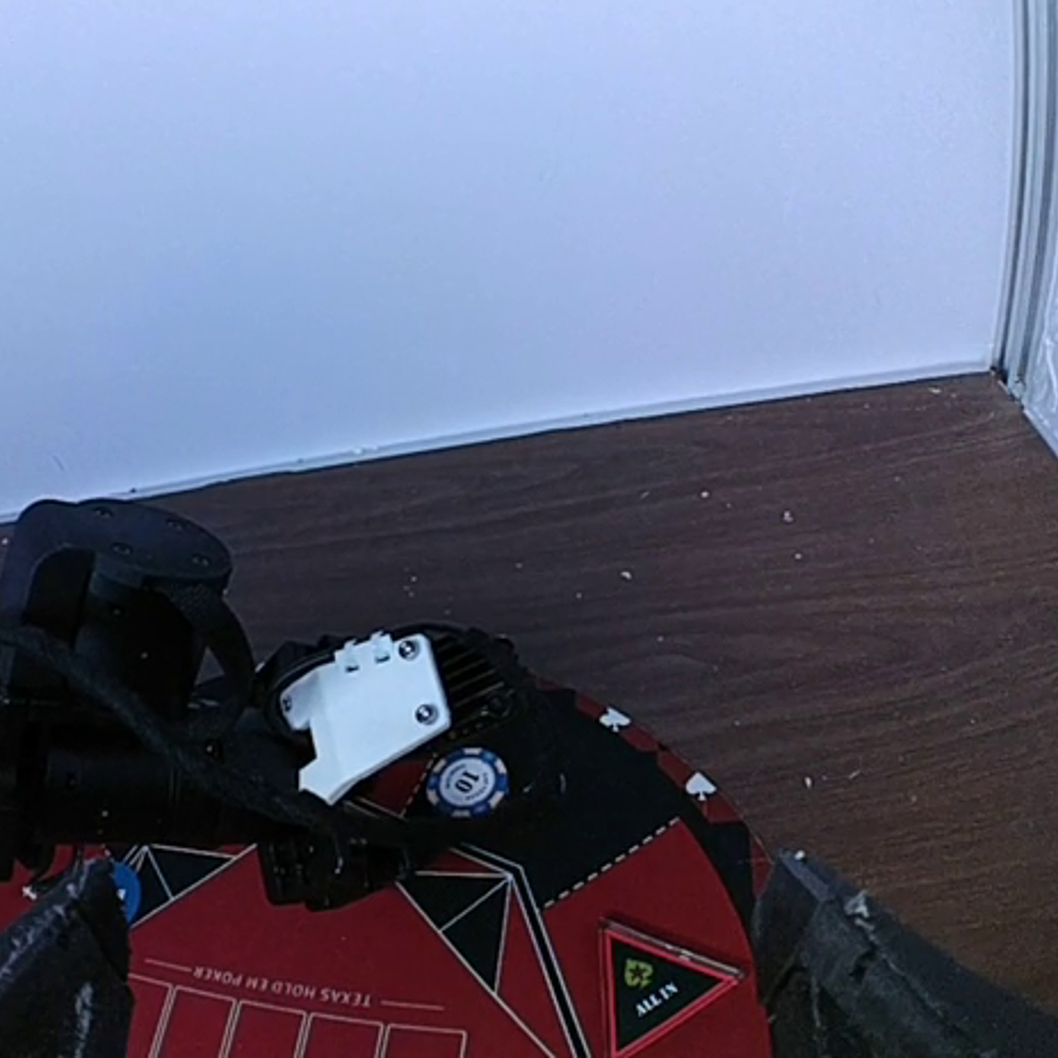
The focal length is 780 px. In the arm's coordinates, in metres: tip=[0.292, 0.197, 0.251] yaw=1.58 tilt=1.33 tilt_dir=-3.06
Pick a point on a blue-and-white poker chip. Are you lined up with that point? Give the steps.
Blue-and-white poker chip: at (466, 785)
Where the gripper would land if lowered straight down: below the image
Gap right in the image ~ -0.052 m
Gap up in the image ~ 0.161 m
Image right, in the arm's axes = (cos(yaw), sin(yaw)) = (cos(1.58), sin(1.58)) = (-0.009, 1.000)
Image up, in the arm's axes = (-sin(yaw), cos(yaw)) = (-1.000, -0.009)
Move = gap right * image right + gap up * image up = -0.052 * (-0.009, 1.000) + 0.161 * (-1.000, -0.009) = (-0.161, -0.053) m
Target = tip + move = (0.292, 0.197) + (-0.161, -0.053) = (0.131, 0.144) m
Distance to move = sqrt((-0.161)**2 + (-0.053)**2) = 0.169 m
Lined up (within 0.02 m)? 0.169 >= 0.02, so no
